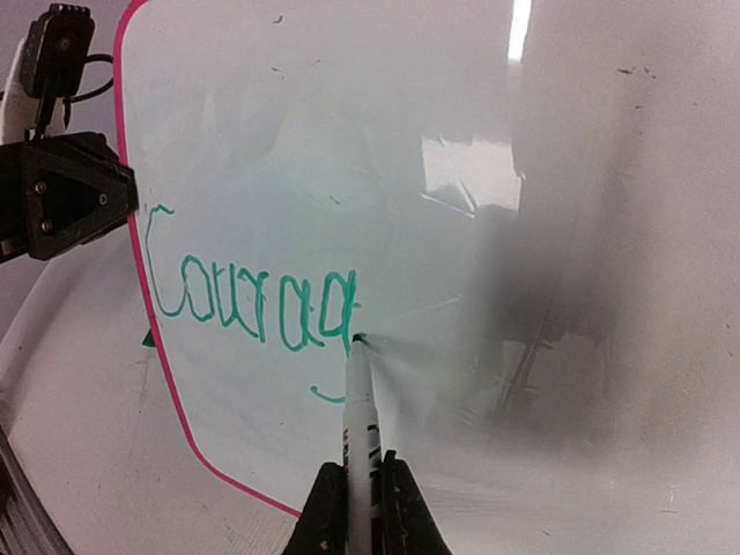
Of point <286, 94> and the white marker near <360, 445>, the one farther from the camera is point <286, 94>.
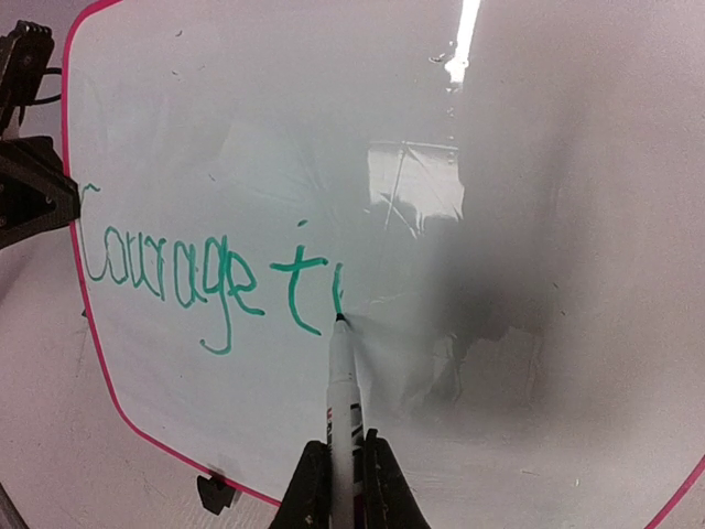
Of point <131, 278> and the white marker near <344, 409>, the one farther from the camera is point <131, 278>.
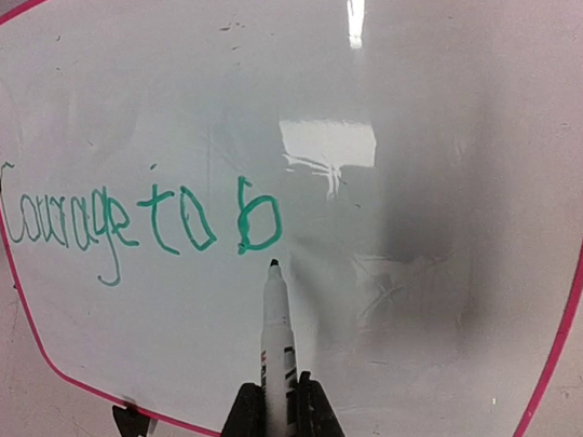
Of point <48, 113> and the white marker near <276, 329>, the one farther from the camera is point <48, 113>.
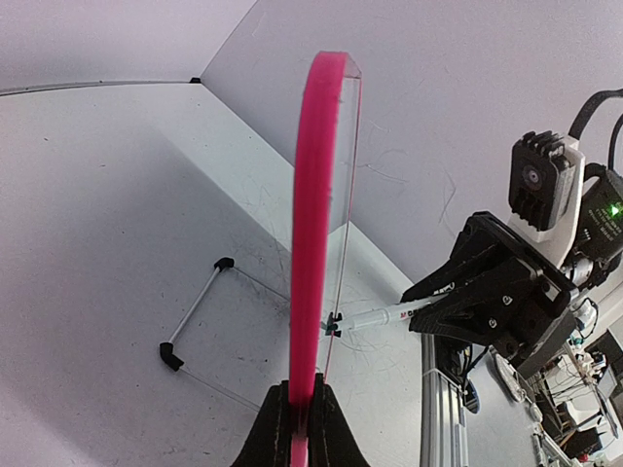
Of point <152, 193> and point <387, 233>, the one farther from the camera is point <387, 233>.
